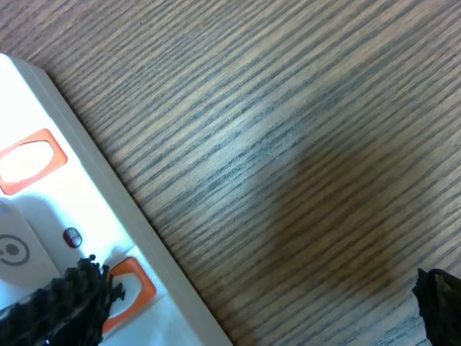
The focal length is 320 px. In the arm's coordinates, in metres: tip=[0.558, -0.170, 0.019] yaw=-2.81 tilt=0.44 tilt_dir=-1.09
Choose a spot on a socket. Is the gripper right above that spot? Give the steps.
Socket: at (15, 227)
Going straight down, the gripper lands at: (273, 257)
Offset right in the image: about -0.070 m
Offset up in the image: about 0.018 m
Image right, in the arm's axes = (cos(yaw), sin(yaw)) = (cos(-2.81), sin(-2.81)) = (-0.946, -0.326)
Image up, in the arm's axes = (-sin(yaw), cos(yaw)) = (0.326, -0.946)
Move = offset right * image right + offset up * image up = -0.070 * (-0.946, -0.326) + 0.018 * (0.326, -0.946) = (0.072, 0.006) m
New position = tip + move = (0.558, -0.170) + (0.072, 0.006) = (0.630, -0.164) m
Distance to move = sqrt(0.072^2 + 0.006^2) = 0.072 m
Lined up (within 0.02 m)? 0.072 >= 0.02, so no
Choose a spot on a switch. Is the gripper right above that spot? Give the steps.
Switch: at (133, 284)
Going straight down, the gripper lands at: (273, 257)
Offset right in the image: about -0.045 m
Offset up in the image: about -0.004 m
Image right, in the arm's axes = (cos(yaw), sin(yaw)) = (cos(-2.81), sin(-2.81)) = (-0.946, -0.326)
Image up, in the arm's axes = (-sin(yaw), cos(yaw)) = (0.326, -0.946)
Move = offset right * image right + offset up * image up = -0.045 * (-0.946, -0.326) + (-0.004) * (0.326, -0.946) = (0.041, 0.018) m
New position = tip + move = (0.558, -0.170) + (0.041, 0.018) = (0.599, -0.152) m
Distance to move = sqrt(0.041^2 + 0.018^2) = 0.045 m
Lined up (within 0.02 m)? 0.045 >= 0.02, so no
